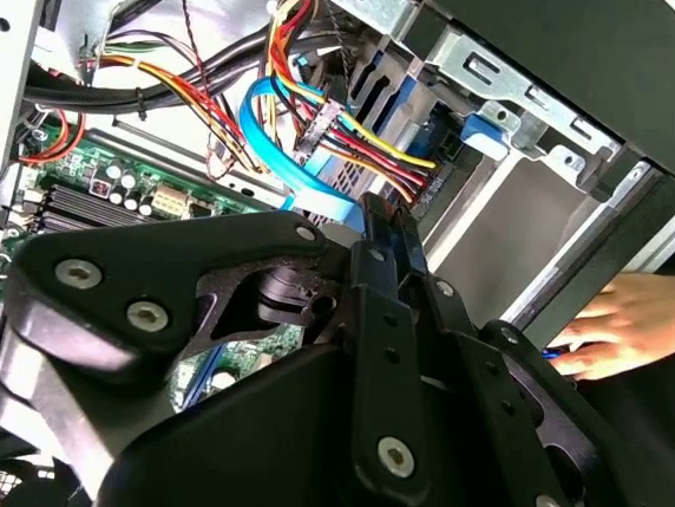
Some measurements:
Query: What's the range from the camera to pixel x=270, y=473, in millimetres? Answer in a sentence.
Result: The camera is separated from pixel x=270, y=473 by 63 millimetres.
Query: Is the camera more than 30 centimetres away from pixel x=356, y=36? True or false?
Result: False
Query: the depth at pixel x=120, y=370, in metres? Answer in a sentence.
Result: Pixel x=120, y=370 has a depth from the camera of 0.067 metres.
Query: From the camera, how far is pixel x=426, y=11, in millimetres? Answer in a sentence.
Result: The distance from the camera to pixel x=426, y=11 is 131 millimetres.
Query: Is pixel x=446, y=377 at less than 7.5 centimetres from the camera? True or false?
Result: False
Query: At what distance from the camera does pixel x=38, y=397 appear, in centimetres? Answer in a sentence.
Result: The depth of pixel x=38, y=397 is 7.1 centimetres.
